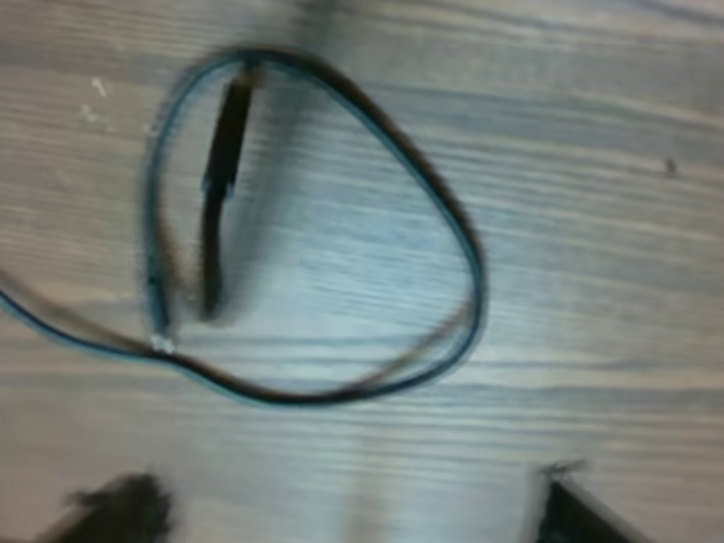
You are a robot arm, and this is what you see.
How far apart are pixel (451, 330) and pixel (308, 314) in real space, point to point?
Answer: 5.4 centimeters
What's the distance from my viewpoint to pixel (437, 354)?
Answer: 24.5 centimeters
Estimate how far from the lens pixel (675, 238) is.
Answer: 20.8 centimeters
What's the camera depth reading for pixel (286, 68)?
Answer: 19.3 centimeters
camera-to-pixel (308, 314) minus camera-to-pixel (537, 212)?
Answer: 3.4 centimeters
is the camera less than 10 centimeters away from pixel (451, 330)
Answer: No
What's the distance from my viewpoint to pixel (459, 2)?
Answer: 17.7 centimeters
